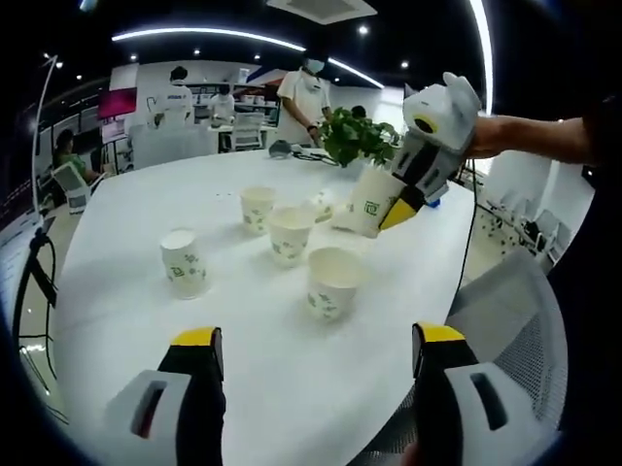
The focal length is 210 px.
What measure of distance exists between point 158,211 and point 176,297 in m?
0.321

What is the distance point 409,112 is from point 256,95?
18.659ft

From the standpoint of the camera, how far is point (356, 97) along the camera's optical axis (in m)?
5.095

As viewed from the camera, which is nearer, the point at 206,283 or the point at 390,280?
the point at 206,283

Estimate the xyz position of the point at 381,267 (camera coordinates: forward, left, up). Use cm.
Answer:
(38.5, -12.7, -6.6)

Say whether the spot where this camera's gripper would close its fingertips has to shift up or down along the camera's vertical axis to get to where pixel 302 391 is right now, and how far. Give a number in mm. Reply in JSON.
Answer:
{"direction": "down", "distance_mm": 124}

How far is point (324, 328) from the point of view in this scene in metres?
0.255

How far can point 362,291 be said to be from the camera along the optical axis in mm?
324

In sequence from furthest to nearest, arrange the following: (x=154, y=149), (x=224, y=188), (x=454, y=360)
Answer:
(x=154, y=149) → (x=224, y=188) → (x=454, y=360)

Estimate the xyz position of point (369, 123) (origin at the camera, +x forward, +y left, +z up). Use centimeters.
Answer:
(76.9, -22.7, 47.0)

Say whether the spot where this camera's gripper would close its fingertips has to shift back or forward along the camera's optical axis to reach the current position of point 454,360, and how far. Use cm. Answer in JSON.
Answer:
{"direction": "back", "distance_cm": 6.3}

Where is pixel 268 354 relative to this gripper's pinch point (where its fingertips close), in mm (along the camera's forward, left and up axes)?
(86, 55, -94)

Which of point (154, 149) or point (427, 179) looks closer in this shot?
point (427, 179)

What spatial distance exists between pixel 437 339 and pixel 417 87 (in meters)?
6.337

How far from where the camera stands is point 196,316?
0.229 meters

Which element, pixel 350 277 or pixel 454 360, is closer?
pixel 454 360

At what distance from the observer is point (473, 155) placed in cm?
20.3

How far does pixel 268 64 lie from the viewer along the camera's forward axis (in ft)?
13.363

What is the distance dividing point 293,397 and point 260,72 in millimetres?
6229

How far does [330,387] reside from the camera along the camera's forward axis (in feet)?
0.606

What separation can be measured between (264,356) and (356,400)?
0.119 meters

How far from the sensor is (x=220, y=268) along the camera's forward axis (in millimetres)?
315

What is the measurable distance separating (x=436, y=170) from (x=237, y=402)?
13.51 inches

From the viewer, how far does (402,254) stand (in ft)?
1.427

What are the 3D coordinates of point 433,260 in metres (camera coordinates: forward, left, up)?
(0.434, -0.281, -0.065)

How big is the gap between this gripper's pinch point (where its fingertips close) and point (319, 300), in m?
0.120

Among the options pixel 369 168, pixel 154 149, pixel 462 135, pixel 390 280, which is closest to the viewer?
pixel 462 135
